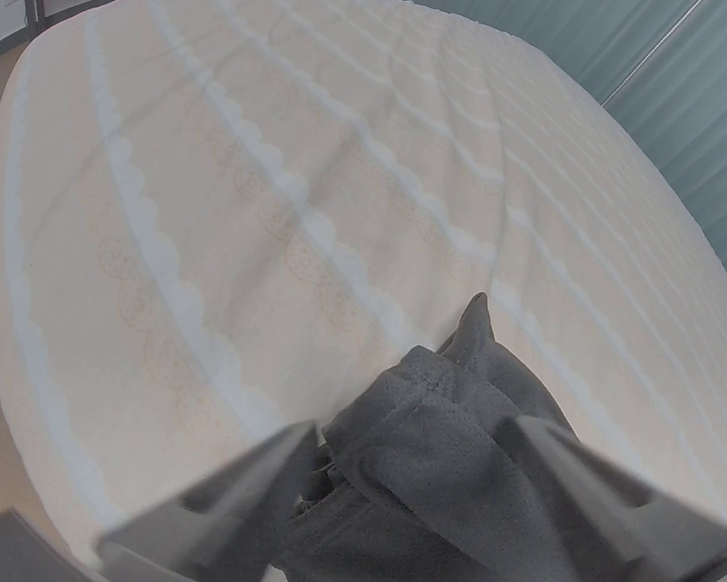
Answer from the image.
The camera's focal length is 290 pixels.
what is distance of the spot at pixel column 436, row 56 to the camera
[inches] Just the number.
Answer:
12.7
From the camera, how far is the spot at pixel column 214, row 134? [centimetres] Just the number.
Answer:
16.4
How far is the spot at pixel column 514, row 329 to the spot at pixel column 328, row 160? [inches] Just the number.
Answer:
6.3
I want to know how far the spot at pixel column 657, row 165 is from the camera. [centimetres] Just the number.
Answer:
83.1
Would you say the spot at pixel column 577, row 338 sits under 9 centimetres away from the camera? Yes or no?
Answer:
No
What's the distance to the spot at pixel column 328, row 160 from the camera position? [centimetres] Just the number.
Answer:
17.8
